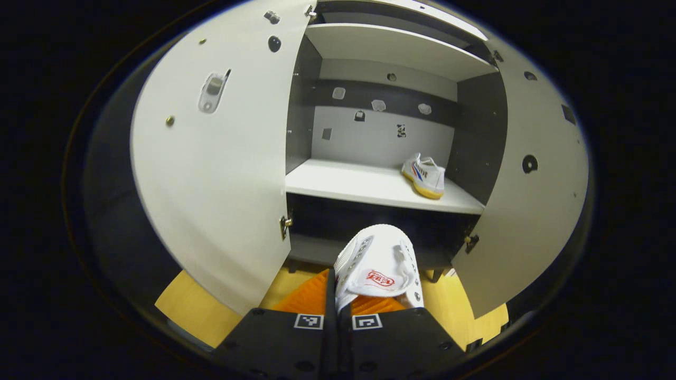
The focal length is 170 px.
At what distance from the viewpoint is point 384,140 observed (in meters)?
0.527

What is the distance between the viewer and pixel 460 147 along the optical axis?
0.431 m

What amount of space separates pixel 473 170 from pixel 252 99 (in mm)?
534

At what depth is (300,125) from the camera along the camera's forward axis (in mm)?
405

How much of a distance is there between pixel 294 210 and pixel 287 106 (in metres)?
0.290

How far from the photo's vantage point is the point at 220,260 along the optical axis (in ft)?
0.491

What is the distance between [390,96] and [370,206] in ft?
1.450

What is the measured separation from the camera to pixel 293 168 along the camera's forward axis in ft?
1.379

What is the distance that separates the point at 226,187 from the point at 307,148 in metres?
0.375

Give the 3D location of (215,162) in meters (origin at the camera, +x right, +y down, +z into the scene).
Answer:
(-0.123, -0.033, 0.136)

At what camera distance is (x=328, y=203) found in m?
0.635

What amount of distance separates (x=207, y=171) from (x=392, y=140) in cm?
53.2

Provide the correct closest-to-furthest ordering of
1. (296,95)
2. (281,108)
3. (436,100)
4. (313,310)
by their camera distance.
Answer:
1. (313,310)
2. (281,108)
3. (296,95)
4. (436,100)

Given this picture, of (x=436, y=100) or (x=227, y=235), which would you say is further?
(x=436, y=100)

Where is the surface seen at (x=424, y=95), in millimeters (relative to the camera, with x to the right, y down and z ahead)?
(296, -373, 430)

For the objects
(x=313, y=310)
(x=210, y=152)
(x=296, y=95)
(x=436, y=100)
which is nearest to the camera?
(x=313, y=310)

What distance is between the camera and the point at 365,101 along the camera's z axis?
47.3 cm

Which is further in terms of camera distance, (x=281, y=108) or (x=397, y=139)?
(x=397, y=139)

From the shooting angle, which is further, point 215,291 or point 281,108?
point 281,108

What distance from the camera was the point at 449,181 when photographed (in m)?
0.481

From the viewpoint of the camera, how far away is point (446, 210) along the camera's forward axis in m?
0.299

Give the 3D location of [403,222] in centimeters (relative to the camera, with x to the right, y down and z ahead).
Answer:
(23.0, 12.2, 54.7)

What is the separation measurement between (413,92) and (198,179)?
2.024 ft
